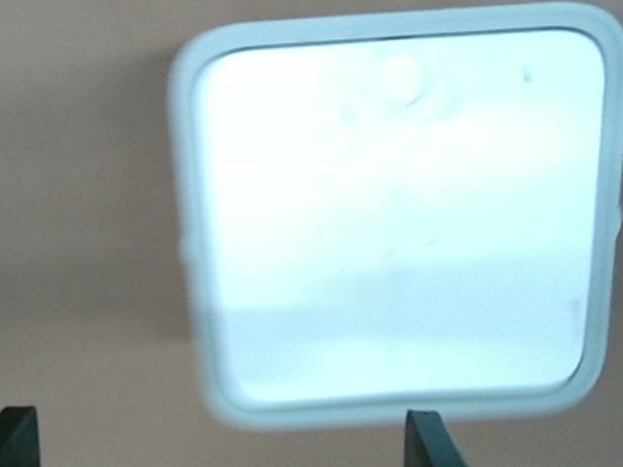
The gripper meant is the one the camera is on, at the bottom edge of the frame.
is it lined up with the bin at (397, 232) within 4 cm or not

no

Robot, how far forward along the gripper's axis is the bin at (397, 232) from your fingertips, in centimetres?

7.5 cm

